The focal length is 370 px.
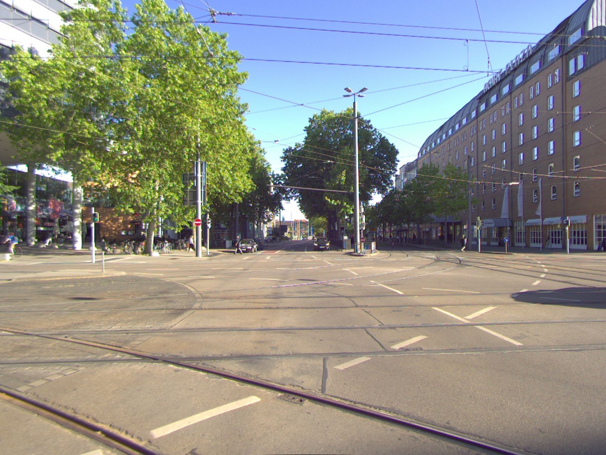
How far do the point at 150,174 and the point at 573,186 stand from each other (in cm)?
4555

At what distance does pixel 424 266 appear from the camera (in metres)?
14.0

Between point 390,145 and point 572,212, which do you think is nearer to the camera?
point 572,212

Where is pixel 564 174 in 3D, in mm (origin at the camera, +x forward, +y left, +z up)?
(44030, -31252, 6040)

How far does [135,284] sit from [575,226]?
4821 cm

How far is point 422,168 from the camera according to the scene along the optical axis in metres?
54.4

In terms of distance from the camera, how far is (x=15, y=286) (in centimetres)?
909

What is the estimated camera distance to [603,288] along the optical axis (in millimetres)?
8996

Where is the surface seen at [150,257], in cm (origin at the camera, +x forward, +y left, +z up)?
(1688, 683, -129)

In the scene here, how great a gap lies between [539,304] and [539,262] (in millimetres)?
10084

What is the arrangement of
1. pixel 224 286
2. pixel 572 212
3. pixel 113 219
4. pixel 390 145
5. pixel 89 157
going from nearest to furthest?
pixel 224 286 → pixel 89 157 → pixel 572 212 → pixel 390 145 → pixel 113 219

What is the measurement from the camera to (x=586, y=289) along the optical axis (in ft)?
29.1

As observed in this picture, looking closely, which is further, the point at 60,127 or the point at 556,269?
the point at 60,127

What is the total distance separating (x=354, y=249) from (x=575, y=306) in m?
16.9

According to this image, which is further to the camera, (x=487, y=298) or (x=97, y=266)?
(x=97, y=266)

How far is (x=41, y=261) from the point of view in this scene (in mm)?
13686

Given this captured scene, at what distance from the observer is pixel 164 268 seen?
13.0 meters

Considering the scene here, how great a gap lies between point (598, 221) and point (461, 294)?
42234 millimetres

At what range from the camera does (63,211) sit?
5815cm

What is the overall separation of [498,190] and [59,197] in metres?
70.6

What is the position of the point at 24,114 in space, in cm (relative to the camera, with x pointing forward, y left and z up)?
(2601, 1904, 742)

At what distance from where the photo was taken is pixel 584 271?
12349mm

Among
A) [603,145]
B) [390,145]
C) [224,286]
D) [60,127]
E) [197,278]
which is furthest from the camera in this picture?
[390,145]
